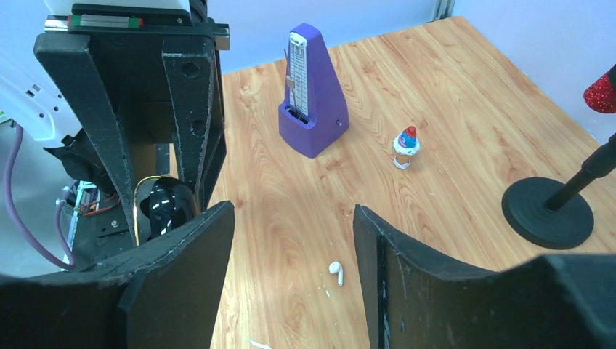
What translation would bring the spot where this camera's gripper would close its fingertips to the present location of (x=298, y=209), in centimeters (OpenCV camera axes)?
(-0.5, 4.0, 34.2)

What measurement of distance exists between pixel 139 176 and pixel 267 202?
1.081 ft

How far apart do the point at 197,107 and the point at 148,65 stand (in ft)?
0.10

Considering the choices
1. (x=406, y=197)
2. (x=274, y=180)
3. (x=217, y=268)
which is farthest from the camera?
(x=274, y=180)

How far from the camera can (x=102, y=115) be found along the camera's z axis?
0.15 meters

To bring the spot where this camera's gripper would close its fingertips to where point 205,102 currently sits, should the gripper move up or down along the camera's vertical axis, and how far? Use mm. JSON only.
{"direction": "up", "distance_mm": 53}

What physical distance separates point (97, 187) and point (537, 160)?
2.454 feet

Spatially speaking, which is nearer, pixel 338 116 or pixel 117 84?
pixel 117 84

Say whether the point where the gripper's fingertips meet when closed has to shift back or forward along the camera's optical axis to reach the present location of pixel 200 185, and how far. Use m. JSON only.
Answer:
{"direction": "forward", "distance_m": 0.028}

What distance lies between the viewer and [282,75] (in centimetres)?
68.1

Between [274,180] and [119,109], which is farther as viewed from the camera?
[274,180]

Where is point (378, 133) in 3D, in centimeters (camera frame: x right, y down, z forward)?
(13.3, -7.1, 56.3)

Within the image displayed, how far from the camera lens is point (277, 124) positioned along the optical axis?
59.8 centimetres

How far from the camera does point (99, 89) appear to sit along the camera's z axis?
141 millimetres

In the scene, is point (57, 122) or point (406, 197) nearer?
point (57, 122)

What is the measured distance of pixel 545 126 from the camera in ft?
1.75

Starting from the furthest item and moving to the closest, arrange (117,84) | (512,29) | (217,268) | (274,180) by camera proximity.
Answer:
1. (512,29)
2. (274,180)
3. (117,84)
4. (217,268)

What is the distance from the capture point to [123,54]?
0.472 feet

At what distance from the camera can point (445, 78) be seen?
2.051ft

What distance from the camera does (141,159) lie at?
0.600 feet

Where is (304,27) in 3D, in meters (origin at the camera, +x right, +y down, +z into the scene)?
(0.000, -0.198, 0.423)

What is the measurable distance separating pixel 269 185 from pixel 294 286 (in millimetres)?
172

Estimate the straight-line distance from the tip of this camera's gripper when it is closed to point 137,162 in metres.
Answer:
0.10

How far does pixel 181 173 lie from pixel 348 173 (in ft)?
1.23

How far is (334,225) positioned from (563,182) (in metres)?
0.36

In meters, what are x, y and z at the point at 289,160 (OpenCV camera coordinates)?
(-0.027, -0.022, 0.548)

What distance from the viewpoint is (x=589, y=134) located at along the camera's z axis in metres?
0.52
